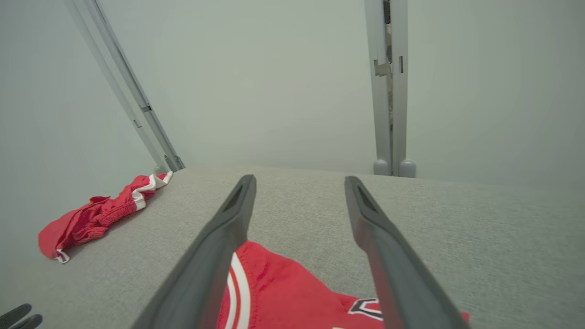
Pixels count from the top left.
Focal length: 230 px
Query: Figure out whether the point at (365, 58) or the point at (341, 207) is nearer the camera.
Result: The point at (341, 207), I think.
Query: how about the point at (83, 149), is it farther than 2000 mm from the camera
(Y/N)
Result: N.
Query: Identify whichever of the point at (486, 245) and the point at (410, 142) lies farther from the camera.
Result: That's the point at (410, 142).
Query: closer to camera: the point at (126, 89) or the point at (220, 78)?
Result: The point at (220, 78) is nearer.
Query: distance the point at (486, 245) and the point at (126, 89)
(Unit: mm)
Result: Straight line: 1177 mm.
